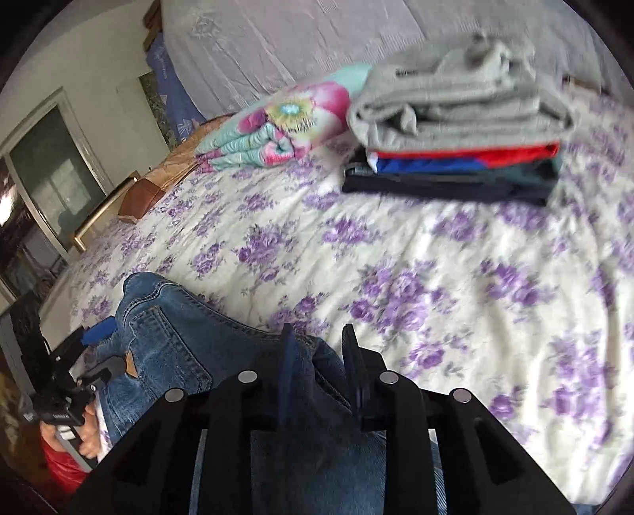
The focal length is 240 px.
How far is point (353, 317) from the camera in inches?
6.84

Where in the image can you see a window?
(48,190)

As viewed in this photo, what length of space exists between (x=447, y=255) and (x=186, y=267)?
291 mm

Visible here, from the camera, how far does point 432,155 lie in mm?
202

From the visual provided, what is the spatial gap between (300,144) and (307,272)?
0.252 metres

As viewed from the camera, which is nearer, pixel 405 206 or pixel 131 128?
pixel 405 206

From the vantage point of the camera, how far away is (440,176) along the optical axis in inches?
8.40

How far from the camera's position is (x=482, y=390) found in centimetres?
10.4

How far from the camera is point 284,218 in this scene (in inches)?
11.41

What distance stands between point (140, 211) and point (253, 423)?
0.739m

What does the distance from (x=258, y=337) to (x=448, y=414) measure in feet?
0.445

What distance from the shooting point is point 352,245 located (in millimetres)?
224

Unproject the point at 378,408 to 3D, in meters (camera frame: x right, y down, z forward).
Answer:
(0.019, 0.044, 0.068)

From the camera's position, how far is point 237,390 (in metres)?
0.069

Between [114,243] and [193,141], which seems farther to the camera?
[193,141]

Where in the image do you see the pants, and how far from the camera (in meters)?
(178, 336), 0.164 meters

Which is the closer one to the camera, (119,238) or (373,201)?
(373,201)

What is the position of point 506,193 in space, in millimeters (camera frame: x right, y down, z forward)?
(185, -75, 180)

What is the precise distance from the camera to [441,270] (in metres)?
0.170
